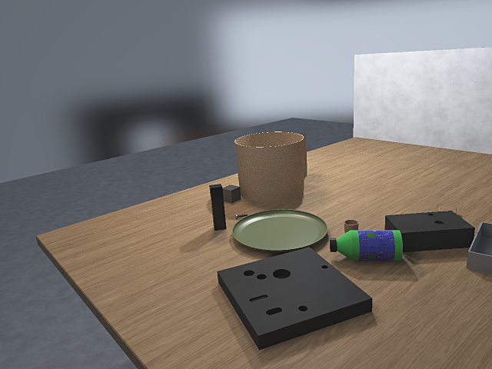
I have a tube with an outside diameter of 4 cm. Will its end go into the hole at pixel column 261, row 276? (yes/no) no
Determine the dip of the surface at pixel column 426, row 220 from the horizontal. 0°
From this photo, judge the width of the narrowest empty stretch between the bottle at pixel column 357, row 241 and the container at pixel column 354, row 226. 8 cm
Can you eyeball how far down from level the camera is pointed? 18°
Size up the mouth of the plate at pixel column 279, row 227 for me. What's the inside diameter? 23 cm
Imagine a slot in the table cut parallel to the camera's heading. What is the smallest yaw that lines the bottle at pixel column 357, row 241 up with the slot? 80°
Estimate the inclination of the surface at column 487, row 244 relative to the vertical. 90°
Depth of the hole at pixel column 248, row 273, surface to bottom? 1 cm
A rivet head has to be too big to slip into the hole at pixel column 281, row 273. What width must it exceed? 3 cm
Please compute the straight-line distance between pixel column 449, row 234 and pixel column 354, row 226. 20 cm
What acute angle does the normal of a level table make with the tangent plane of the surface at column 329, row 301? 90°
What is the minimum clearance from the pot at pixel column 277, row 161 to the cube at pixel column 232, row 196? 1 cm
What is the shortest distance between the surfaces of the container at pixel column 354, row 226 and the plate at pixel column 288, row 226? 4 cm
